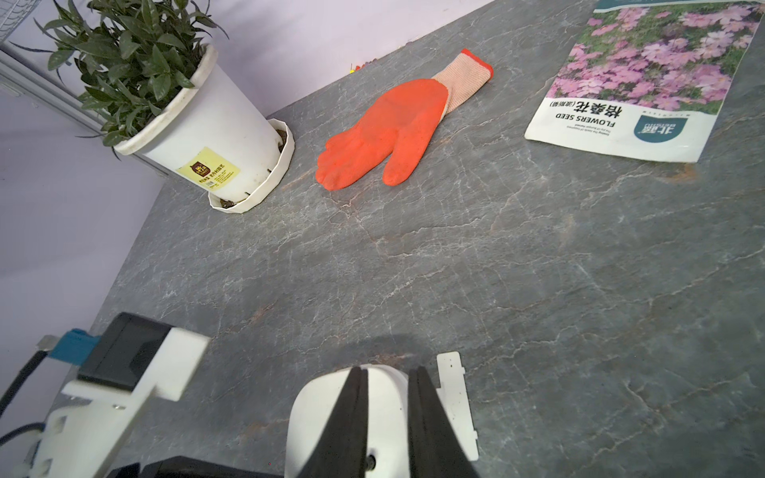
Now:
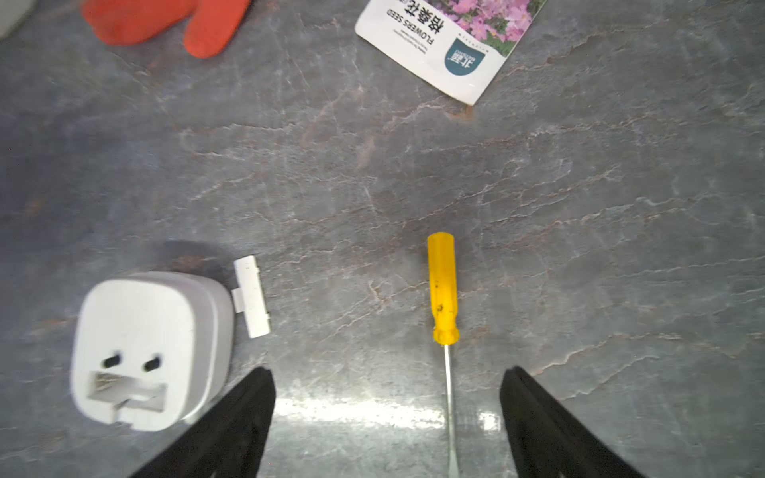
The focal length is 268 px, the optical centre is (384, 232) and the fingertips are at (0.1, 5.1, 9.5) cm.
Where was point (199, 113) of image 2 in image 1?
[390, 225]
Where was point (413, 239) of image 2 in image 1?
[674, 320]
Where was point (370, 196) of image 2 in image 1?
[588, 273]
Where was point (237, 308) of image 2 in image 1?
[444, 410]
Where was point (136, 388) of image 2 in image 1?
out of view
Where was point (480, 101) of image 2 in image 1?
[702, 158]
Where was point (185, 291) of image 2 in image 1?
[391, 376]
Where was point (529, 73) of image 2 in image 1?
[757, 121]
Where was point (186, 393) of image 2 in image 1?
out of view
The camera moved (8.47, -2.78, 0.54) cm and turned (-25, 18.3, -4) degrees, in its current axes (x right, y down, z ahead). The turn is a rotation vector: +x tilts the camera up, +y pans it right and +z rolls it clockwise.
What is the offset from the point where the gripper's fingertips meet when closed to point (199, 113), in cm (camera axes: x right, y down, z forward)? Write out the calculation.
In image 1: (390, 225)
Lens distortion: small
Corrected for the turn = (390, 225) rotated by (25, -18.3, 4) degrees = (301, 91)
Shift in x = 301 − 199 = 102 px
Pixels from centre = 301 − 384 = -83 px
Depth = (focal length × move right − pixels from centre × move ahead) / shift = (268 × 8.47 − (-83) × 0.54) / 102 = (2269.96 − (-44.82)) / 102 = 2314.78 / 102 = 22.7 cm
Right of the camera ≈ -15.7 cm
Down from the camera ≈ -9.3 cm
From the fingertips = (right, down, depth) − fingertips = (-15.7, -9.3, 22.7) − (0.1, 5.1, 9.5) = (-15.8, -14.4, 13.2) cm
Between the fingers? no
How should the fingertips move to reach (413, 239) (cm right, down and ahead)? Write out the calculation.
In image 1: (674, 320)
Lens distortion: small
Corrected for the turn = (674, 320) rotated by (25, -18.3, 4) degrees = (523, 206)
Shift in x = 523 − 413 = 110 px
Pixels from centre = 523 − 384 = 139 px
Depth = (focal length × move right − pixels from centre × move ahead) / shift = (268 × 8.47 − 139 × 0.54) / 110 = (2269.96 − 75.06) / 110 = 2194.9 / 110 = 20.0 cm
Right of the camera = (x − centre x) × depth / focal length = (413 − 384) × 20.0 / 268 = 2.2 cm
Down from the camera = (y − centre y) × depth / focal length = (239 − 232) × 20.0 / 268 = 0.5 cm
From the fingertips = (right, down, depth) − fingertips = (2.2, 0.5, 20.0) − (0.1, 5.1, 9.5) = (2.1, -4.6, 10.5) cm
Between the fingers? no
